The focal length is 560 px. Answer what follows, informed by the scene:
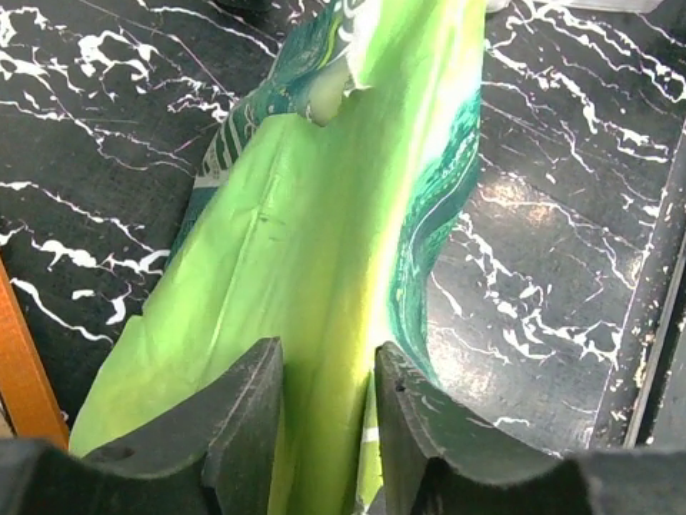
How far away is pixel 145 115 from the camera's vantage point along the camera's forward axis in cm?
32.5

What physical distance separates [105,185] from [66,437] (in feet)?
0.449

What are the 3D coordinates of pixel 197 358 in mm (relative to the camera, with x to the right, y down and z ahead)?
(-37, 26, 142)

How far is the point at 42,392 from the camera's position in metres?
0.264

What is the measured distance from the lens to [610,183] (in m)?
0.405

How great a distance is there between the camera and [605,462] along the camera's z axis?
34 millimetres

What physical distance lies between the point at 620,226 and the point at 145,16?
0.346m

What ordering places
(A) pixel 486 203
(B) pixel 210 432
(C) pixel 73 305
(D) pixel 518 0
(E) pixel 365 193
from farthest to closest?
(D) pixel 518 0 > (A) pixel 486 203 > (C) pixel 73 305 > (E) pixel 365 193 > (B) pixel 210 432

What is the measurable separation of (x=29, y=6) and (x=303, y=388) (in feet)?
1.002

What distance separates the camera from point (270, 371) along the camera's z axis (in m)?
0.128

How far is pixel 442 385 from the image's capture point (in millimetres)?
348

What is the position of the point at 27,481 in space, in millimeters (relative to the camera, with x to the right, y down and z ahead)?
(-21, 15, 35)

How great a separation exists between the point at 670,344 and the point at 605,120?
0.551 feet

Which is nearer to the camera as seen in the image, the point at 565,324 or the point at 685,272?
the point at 565,324

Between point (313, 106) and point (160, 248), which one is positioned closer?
point (313, 106)

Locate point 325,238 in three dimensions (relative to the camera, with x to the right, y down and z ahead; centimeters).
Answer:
(-0.5, -0.5, 14.5)

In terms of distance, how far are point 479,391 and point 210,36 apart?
0.276 meters

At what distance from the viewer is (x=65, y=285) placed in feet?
0.978

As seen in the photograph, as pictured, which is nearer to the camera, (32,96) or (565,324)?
(32,96)

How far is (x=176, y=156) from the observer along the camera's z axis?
12.84 inches

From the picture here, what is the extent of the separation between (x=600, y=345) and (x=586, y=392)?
0.034 metres

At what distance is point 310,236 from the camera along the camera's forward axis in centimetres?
14.7

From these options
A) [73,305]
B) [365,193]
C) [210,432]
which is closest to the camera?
[210,432]
